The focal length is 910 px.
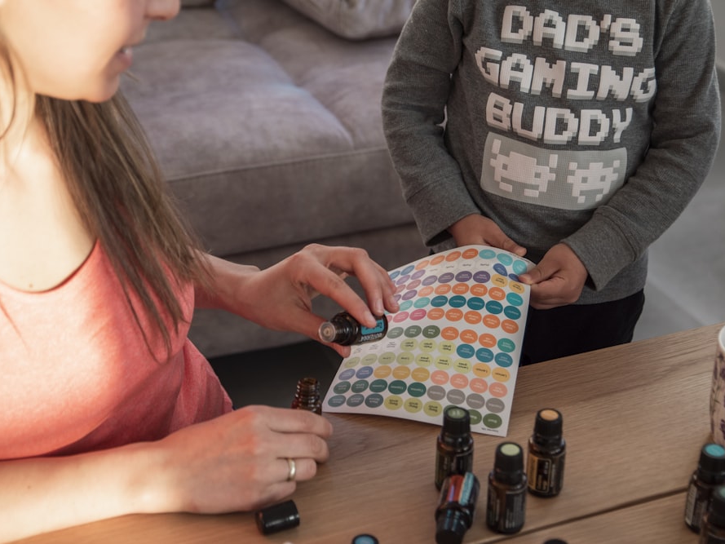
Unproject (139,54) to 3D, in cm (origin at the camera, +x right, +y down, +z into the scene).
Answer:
(-55, -54, 224)

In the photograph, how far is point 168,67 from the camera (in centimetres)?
217

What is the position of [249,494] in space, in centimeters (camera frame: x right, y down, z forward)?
(-9, 18, 73)

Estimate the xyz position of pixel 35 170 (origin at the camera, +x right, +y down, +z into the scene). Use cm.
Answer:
(-28, -9, 79)

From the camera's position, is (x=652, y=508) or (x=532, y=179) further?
(x=532, y=179)

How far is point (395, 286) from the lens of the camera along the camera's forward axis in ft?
3.38

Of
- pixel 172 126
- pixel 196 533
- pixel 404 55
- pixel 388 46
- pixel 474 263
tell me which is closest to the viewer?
pixel 196 533

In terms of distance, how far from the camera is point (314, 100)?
2.07 m

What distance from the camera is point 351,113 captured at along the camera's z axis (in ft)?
6.54

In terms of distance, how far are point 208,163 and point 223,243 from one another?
0.56ft

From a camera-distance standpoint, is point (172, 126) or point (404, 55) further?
point (172, 126)

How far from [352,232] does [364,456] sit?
4.04 ft

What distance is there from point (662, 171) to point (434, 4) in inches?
14.1

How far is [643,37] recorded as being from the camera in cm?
107

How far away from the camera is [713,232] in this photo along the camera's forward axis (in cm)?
257

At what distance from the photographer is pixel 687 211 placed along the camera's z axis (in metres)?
2.66

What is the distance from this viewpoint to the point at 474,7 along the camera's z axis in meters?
1.13

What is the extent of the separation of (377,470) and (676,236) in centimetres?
200

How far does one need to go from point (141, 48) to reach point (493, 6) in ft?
4.55

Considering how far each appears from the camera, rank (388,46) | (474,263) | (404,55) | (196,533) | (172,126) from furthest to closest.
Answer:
(388,46) → (172,126) → (404,55) → (474,263) → (196,533)

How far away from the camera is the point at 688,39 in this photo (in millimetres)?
1068

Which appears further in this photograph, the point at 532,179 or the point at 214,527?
the point at 532,179

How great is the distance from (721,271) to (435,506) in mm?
1872
